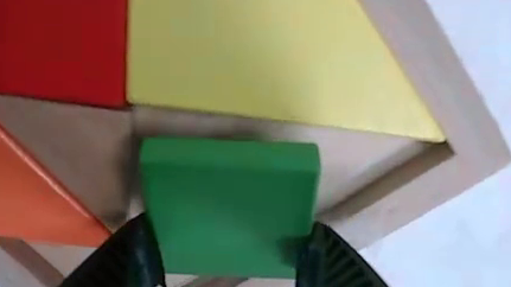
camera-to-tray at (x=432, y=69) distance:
0.116 meters
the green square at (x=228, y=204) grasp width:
0.038 meters
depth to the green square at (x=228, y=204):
0.120 meters
